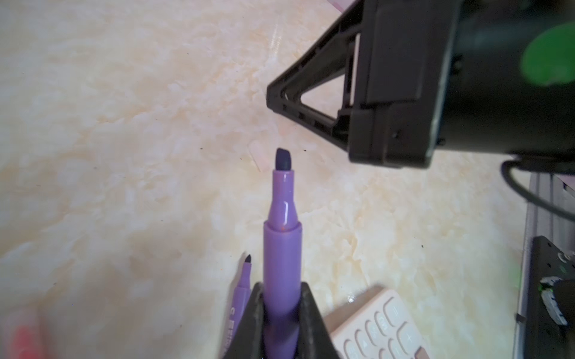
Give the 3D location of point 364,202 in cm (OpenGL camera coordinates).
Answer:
(11.1, -2.9, -26.2)

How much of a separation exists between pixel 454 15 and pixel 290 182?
0.07m

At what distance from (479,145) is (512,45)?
31mm

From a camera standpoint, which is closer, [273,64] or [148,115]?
[148,115]

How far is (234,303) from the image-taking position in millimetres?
165

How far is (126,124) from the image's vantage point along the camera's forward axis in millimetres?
222

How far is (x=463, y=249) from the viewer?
0.27 metres

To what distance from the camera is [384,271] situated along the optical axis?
22.7 centimetres

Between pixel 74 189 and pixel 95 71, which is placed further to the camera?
pixel 95 71

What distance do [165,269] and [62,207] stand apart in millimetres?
103

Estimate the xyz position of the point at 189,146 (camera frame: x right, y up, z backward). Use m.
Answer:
(-0.104, 0.035, -0.231)

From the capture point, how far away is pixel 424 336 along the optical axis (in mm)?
208

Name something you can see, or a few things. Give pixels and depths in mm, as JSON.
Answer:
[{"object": "purple pen", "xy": [281, 248], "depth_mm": 69}]

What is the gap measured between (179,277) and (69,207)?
0.11 meters

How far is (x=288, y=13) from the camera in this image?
0.43m

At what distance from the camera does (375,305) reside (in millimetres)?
191

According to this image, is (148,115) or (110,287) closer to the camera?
(110,287)

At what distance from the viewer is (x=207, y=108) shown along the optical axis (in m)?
0.26
